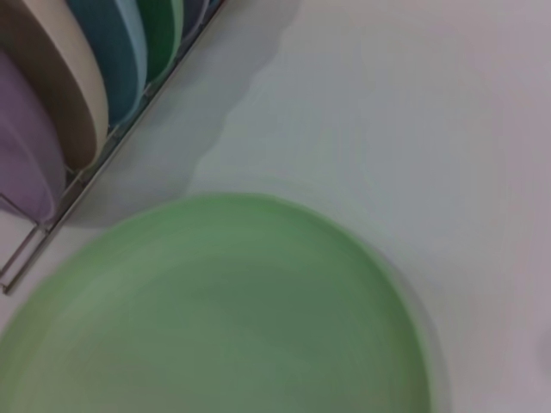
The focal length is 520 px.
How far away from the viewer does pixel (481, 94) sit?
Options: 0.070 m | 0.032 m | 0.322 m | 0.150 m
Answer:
0.322 m
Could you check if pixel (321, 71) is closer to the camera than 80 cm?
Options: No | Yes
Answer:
Yes
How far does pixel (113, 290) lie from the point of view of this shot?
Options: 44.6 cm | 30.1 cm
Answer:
30.1 cm
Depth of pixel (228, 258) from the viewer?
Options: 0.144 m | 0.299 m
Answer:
0.299 m
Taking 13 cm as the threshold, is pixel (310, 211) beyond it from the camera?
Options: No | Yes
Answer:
Yes
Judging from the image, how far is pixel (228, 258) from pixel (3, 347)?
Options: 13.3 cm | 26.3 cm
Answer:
13.3 cm
